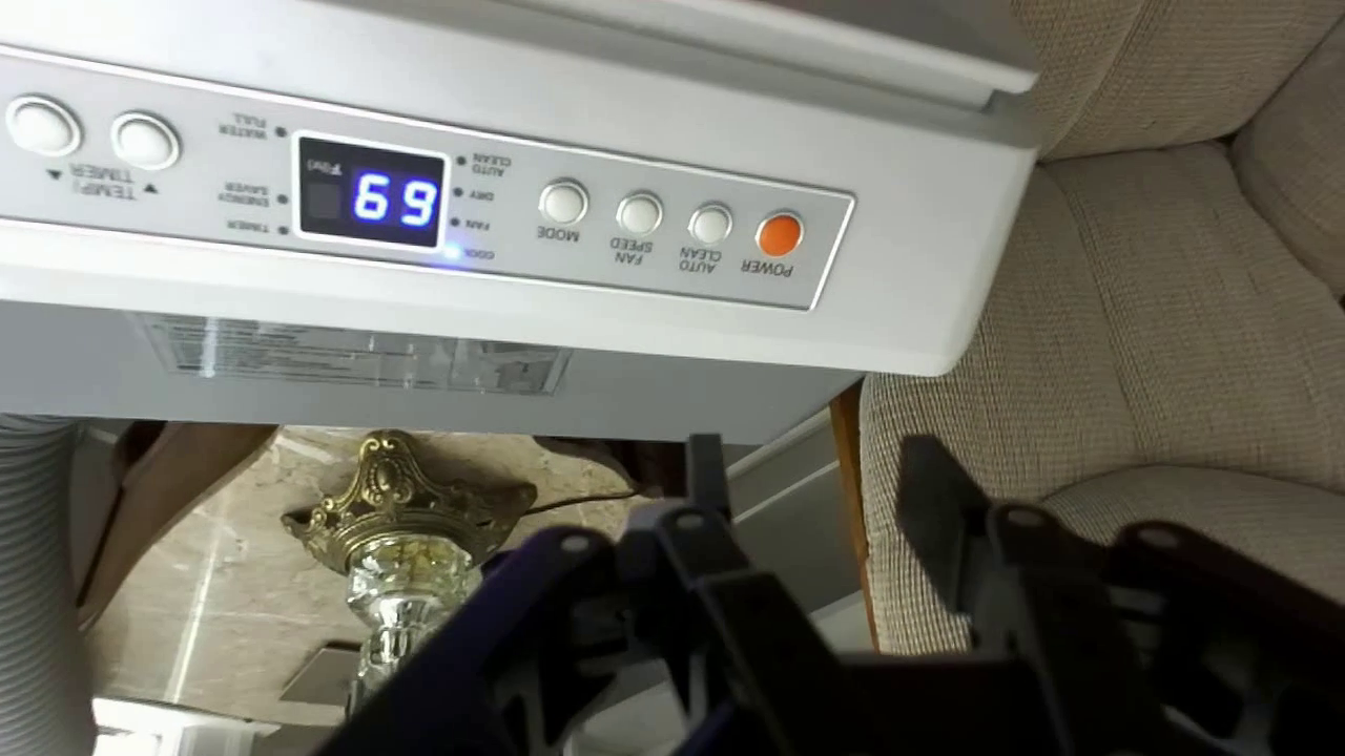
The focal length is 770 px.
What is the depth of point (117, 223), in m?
0.218
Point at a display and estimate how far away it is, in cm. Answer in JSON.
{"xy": [371, 187], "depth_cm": 23.0}
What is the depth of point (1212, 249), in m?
0.744
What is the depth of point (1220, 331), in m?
0.710
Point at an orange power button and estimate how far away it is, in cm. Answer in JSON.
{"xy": [782, 227], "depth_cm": 27.1}
